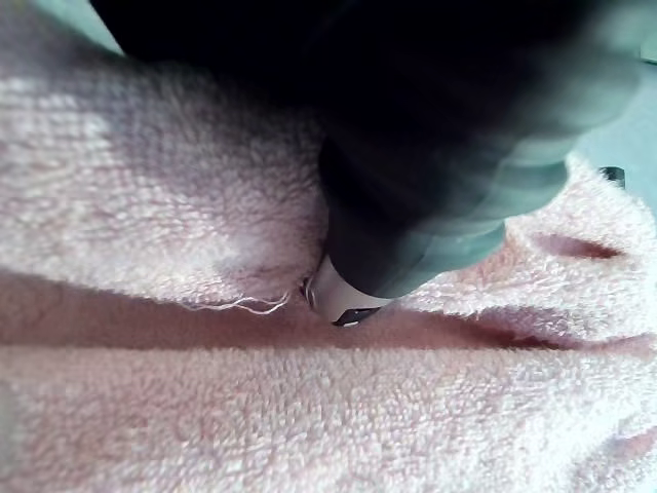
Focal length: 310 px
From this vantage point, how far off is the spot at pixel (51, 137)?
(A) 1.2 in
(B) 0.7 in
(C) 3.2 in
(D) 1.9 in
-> (C) 3.2 in
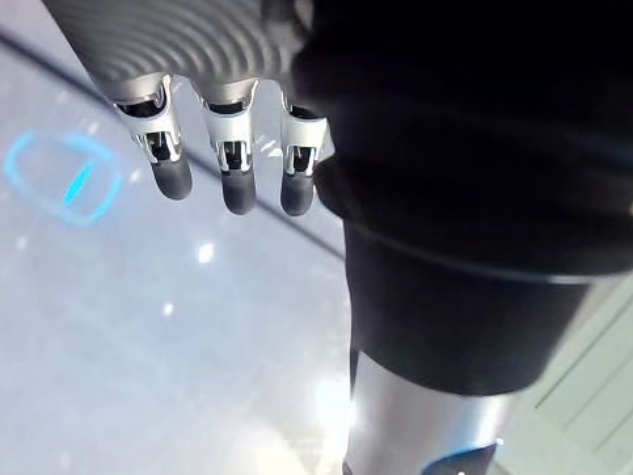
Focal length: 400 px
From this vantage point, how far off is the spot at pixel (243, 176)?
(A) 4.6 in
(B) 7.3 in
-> (B) 7.3 in
